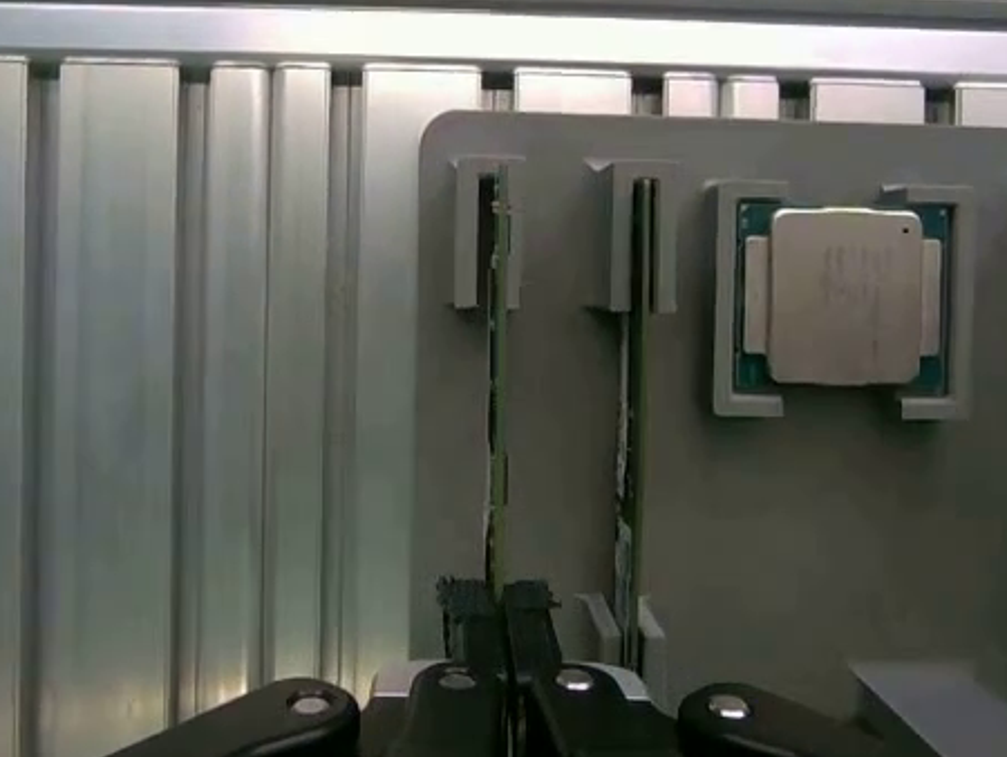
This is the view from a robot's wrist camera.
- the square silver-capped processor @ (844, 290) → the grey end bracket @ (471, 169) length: 9.6cm
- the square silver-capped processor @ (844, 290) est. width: 3.7cm
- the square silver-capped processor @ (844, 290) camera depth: 21.4cm
